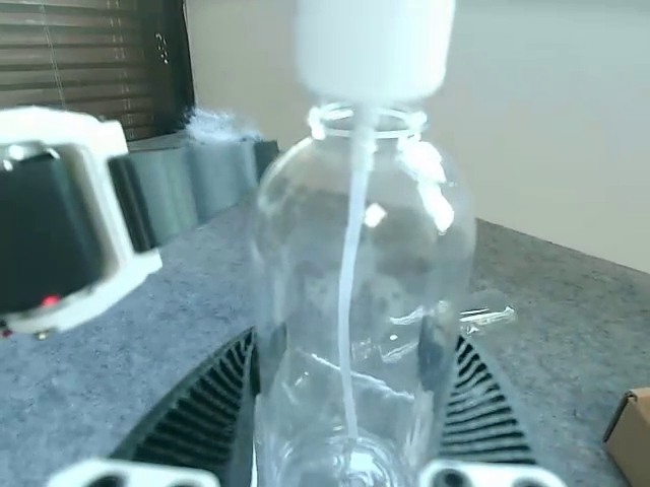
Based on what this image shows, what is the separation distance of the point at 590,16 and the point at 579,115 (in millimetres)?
80

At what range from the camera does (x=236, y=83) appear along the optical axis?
0.687 meters

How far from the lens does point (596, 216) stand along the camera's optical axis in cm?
43.3

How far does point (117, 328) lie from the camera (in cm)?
33.1

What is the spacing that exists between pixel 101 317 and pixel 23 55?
0.460 meters

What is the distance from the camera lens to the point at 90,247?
10.9 cm

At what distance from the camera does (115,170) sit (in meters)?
0.110

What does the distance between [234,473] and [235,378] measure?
0.021 m

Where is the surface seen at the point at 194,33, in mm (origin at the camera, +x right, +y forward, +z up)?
(-219, 703, 321)

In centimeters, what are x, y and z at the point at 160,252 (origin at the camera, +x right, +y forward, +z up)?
(-16.4, 42.7, -0.7)

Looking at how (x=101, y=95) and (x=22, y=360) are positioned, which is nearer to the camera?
(x=22, y=360)

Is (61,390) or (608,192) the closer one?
(61,390)

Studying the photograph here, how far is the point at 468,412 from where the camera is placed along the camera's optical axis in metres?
0.092

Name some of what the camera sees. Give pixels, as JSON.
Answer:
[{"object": "bottle", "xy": [361, 294]}]

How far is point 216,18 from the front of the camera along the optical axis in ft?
2.168

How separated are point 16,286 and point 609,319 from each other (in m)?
0.387

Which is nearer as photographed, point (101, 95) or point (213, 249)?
point (213, 249)

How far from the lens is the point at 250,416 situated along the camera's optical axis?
0.097m
